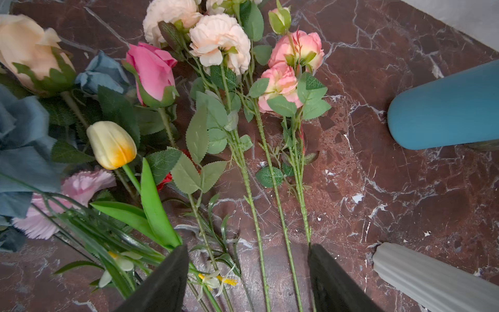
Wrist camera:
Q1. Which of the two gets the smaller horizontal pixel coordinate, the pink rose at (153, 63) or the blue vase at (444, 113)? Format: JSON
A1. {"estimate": "the pink rose"}

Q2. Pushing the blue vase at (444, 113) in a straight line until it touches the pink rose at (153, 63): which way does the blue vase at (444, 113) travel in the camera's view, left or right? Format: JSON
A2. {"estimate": "left"}

